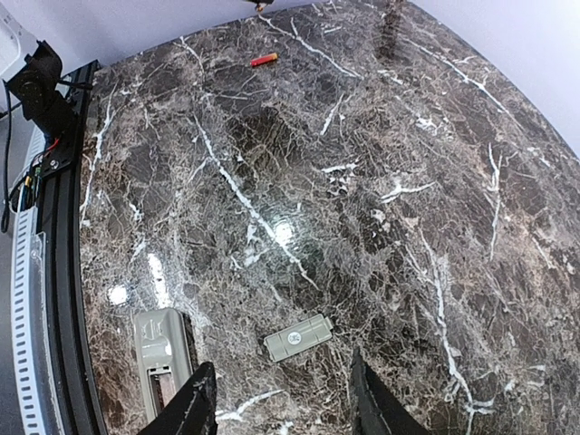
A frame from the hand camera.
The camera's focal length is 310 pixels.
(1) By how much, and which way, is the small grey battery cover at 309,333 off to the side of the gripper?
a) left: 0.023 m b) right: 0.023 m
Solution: b) right: 0.023 m
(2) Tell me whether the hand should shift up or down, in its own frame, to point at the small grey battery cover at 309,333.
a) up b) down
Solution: b) down
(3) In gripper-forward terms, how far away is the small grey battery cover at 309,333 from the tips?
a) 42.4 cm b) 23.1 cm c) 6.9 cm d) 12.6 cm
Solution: d) 12.6 cm
